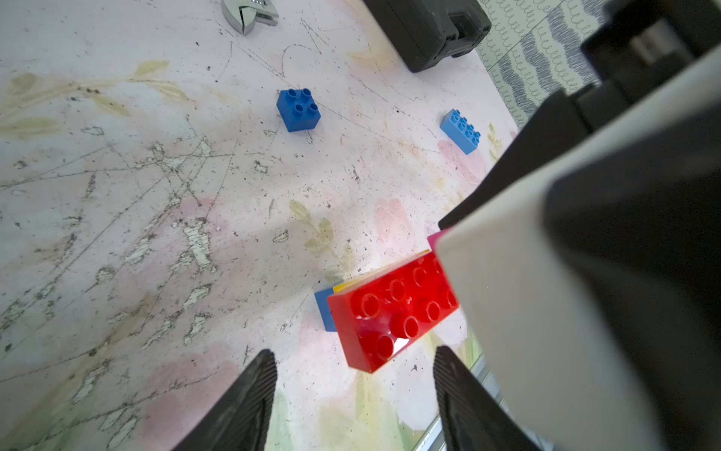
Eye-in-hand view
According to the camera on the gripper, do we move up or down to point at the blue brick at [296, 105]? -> Up
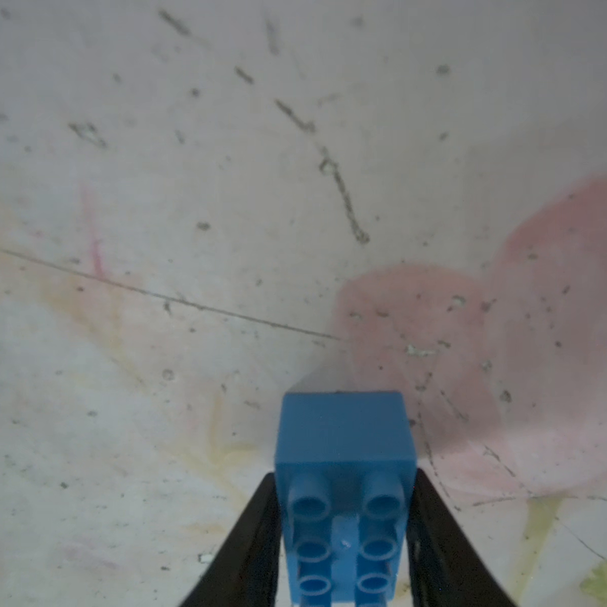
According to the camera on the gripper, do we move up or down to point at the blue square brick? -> Up
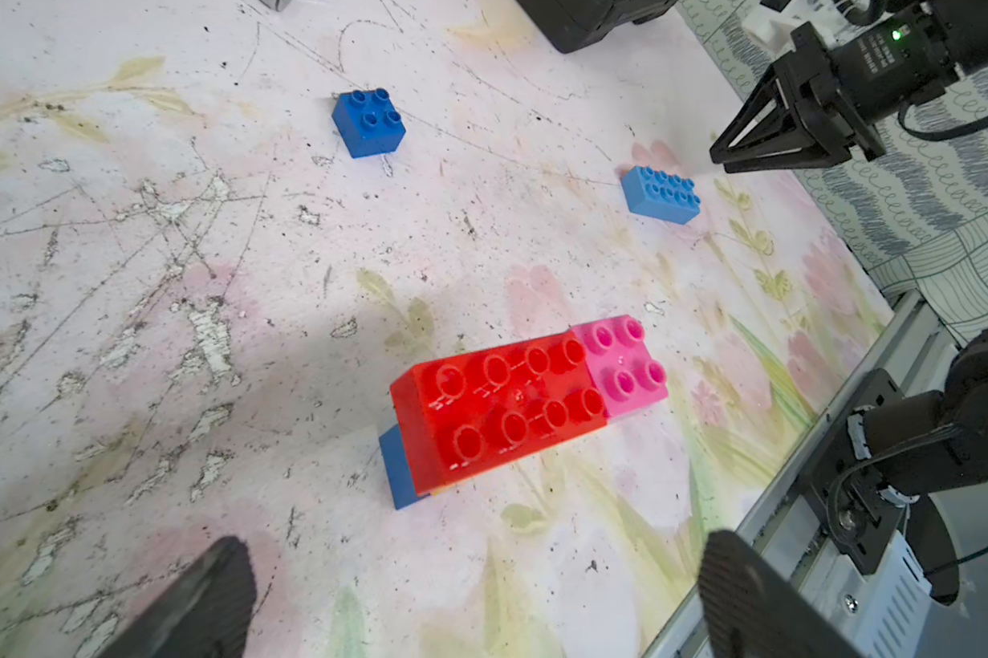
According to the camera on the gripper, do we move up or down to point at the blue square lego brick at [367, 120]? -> Up
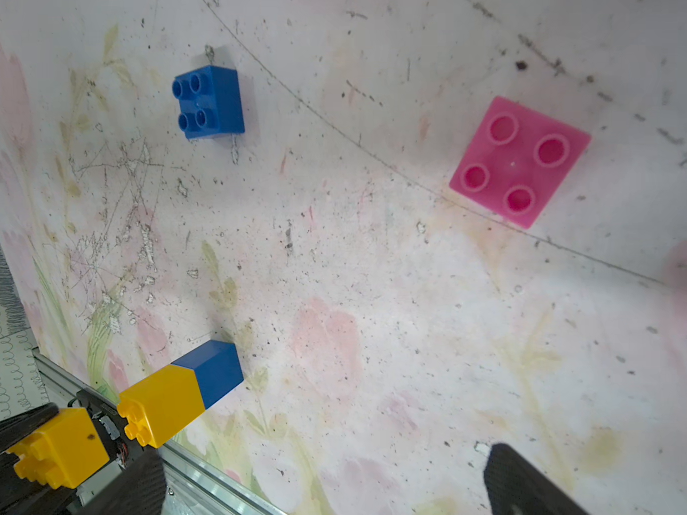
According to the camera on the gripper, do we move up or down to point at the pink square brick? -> Up
